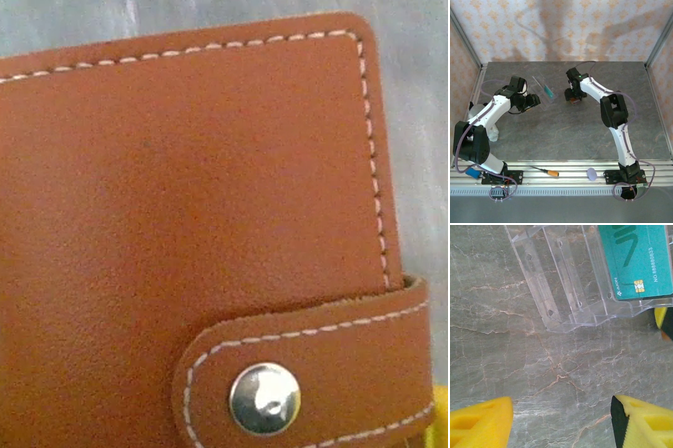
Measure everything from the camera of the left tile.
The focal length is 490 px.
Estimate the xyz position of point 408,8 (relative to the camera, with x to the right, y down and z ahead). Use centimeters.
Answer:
(3.5, -4.1, 9.3)

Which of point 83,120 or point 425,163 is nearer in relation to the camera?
point 83,120

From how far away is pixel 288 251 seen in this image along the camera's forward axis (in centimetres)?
7.2

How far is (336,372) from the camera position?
73 millimetres

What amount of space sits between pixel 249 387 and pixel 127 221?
29 millimetres

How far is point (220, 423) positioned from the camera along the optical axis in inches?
2.61

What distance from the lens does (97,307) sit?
0.228 ft

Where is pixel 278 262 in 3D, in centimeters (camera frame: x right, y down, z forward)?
(0.8, 0.6, 7.2)

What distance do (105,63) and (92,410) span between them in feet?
0.16

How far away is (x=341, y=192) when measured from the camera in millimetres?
74

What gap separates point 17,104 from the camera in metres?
0.07

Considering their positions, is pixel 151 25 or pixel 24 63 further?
pixel 151 25

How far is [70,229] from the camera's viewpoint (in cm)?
6.9

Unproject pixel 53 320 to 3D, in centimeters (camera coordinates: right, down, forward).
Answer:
(-2.5, 1.4, 7.0)

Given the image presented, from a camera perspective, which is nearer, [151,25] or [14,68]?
[14,68]

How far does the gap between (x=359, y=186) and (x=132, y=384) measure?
44 millimetres

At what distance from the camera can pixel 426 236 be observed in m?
0.10

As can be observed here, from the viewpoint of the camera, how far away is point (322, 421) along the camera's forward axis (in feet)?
0.23

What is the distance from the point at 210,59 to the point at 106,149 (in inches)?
0.77

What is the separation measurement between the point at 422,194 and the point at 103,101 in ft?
0.22
